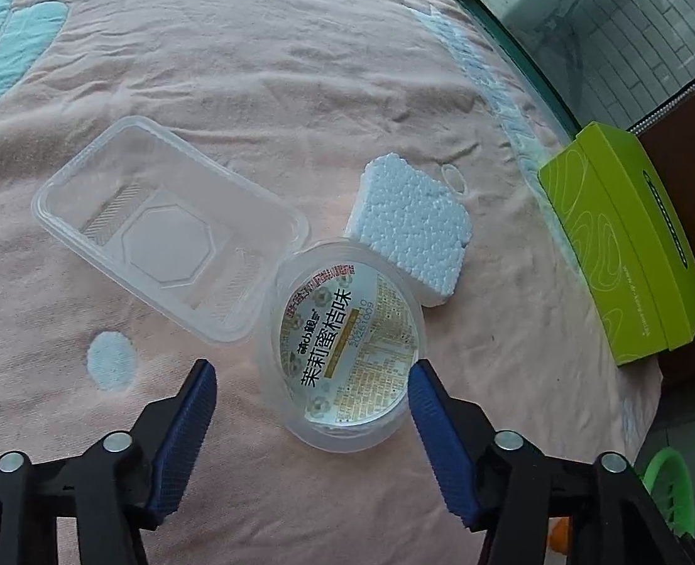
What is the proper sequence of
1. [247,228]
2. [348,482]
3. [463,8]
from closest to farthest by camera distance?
[348,482]
[247,228]
[463,8]

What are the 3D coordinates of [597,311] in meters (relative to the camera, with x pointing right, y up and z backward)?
(0.235, -0.029, -0.307)

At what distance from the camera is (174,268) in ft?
0.449

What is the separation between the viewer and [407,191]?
18.2cm

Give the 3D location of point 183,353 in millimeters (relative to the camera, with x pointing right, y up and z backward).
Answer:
(-58, -26, -128)

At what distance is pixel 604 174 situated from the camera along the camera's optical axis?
0.276 metres

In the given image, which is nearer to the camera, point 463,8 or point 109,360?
point 109,360

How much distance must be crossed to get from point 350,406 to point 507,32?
694 millimetres

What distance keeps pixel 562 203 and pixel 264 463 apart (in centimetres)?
33.6

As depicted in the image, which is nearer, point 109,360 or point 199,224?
point 109,360

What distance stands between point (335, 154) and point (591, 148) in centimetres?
24.5

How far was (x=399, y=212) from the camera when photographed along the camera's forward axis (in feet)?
0.571

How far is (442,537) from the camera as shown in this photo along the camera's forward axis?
0.149 metres

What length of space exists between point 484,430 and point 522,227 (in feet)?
0.774

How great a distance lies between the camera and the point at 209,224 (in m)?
0.151

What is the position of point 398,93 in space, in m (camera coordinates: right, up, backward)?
(0.039, 0.137, -0.258)

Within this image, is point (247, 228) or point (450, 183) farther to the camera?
point (450, 183)

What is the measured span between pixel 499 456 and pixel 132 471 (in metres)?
0.076

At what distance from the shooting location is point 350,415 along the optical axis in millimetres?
124

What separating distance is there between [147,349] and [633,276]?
356mm

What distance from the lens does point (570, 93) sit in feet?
2.922

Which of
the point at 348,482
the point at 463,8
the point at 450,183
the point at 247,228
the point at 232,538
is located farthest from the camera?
the point at 463,8

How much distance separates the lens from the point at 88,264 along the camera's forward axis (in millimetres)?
120
